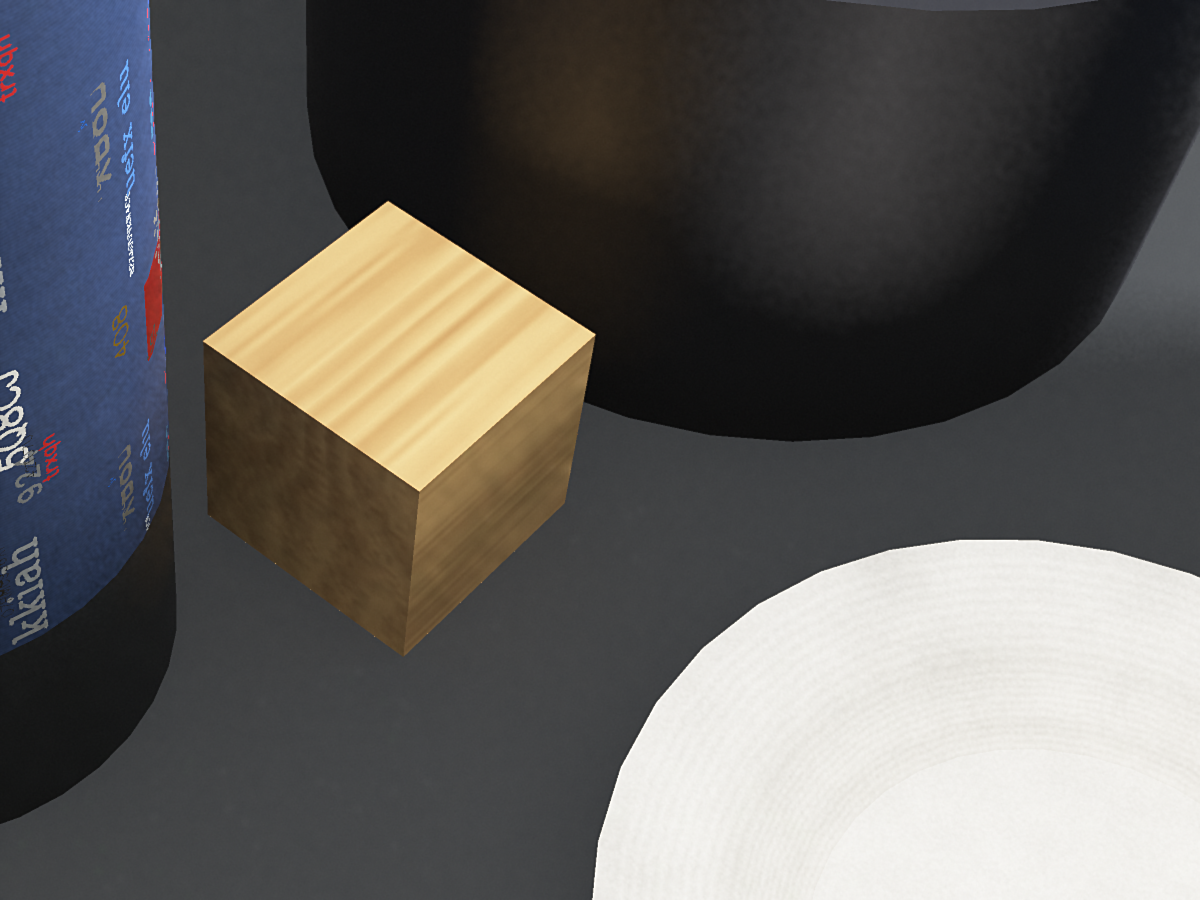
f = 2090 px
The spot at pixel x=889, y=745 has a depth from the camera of 313 mm.
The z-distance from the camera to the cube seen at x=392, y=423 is 297 mm.
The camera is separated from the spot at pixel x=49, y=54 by 205 mm.
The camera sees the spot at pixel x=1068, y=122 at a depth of 311 mm.
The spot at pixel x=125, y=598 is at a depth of 282 mm.
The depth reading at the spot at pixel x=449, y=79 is 324 mm.
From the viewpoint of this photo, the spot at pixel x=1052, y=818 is 312 mm away.
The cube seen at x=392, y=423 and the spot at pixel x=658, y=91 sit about 62 mm from each other.
